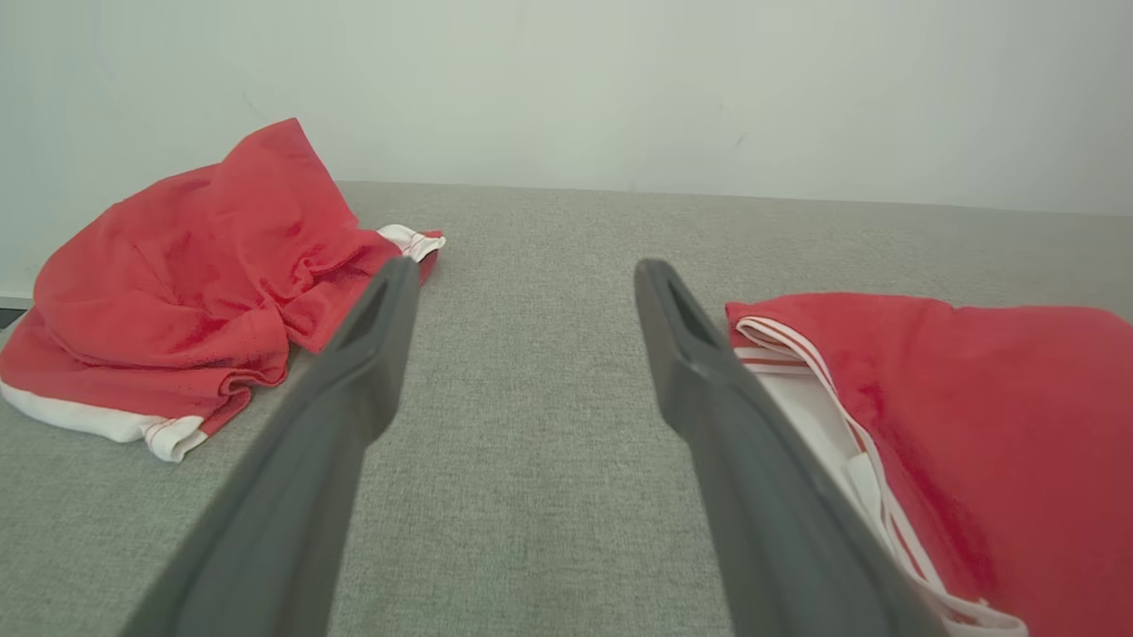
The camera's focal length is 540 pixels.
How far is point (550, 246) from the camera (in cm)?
37.1
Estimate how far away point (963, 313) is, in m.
0.261
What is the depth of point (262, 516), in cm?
5.8
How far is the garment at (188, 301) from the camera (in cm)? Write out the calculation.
Actual span ≈ 20.8 cm
Opposite edges: (32, 416), (338, 191)
Apparent span = √((338 − 32)² + (416 − 191)²) = 380 px
Distance from the camera = focal length × actual span / apparent span = 540 × 20.8 / 380 = 29.6 cm
